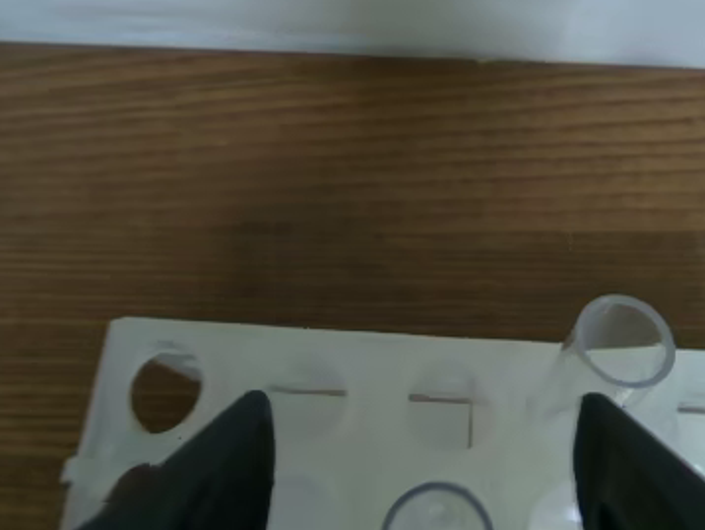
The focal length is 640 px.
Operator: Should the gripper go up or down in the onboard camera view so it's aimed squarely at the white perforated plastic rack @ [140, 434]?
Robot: Move down in the image.
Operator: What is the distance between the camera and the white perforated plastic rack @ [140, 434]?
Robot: 13.4 cm, roughly.
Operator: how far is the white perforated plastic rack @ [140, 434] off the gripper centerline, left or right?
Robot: Close to 6.0 cm to the left.
